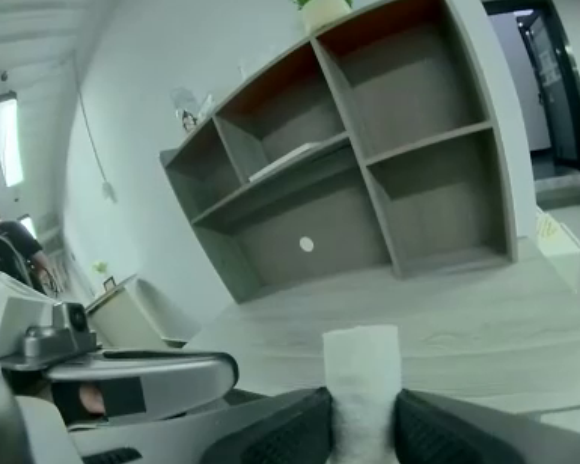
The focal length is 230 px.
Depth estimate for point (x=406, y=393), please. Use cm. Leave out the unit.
7.2
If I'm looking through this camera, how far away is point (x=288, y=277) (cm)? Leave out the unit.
83.3
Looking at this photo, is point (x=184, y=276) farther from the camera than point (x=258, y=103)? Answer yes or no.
Yes
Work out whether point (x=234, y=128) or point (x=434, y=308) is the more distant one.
point (x=234, y=128)
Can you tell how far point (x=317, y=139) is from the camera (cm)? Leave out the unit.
59.7
